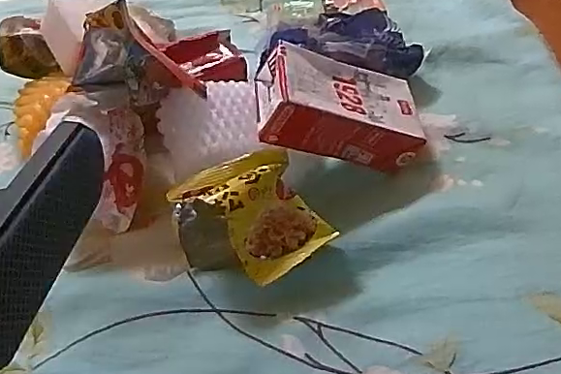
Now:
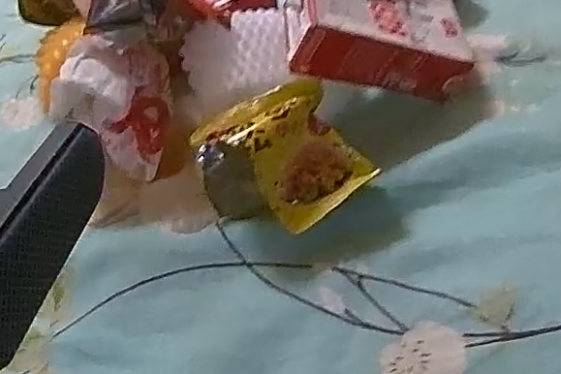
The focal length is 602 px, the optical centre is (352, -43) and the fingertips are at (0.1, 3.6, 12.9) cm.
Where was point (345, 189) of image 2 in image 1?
[307, 248]
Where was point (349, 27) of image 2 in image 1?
[315, 104]
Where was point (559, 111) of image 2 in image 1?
[501, 187]
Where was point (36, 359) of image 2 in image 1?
out of view
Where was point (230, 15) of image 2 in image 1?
[204, 85]
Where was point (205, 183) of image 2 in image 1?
[180, 236]
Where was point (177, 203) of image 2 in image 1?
[149, 253]
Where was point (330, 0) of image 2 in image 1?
[299, 78]
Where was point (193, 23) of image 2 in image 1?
[169, 89]
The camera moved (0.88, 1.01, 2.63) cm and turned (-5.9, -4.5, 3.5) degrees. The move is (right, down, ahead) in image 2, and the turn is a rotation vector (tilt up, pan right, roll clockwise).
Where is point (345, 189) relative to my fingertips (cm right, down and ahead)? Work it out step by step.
Same point in image 1: (307, 248)
Lens distortion: too large to triangulate
Depth: about 22.2 cm
Right of the camera: about -0.3 cm
Down from the camera: about 9.0 cm
Offset = (right, down, depth) - fingertips = (-0.3, 9.0, 22.2) - (0.1, 3.6, 12.9) = (-0.4, 5.4, 9.3) cm
Would closing now pinch that exact spot? no
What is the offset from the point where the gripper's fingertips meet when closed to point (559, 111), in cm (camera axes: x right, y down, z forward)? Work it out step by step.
Same point in image 1: (501, 187)
Lens distortion: too large to triangulate
Depth: about 24.1 cm
Right of the camera: about 8.9 cm
Down from the camera: about 6.6 cm
Offset = (right, down, depth) - fingertips = (8.9, 6.6, 24.1) - (0.1, 3.6, 12.9) = (8.8, 3.0, 11.2) cm
Would closing now pinch that exact spot? no
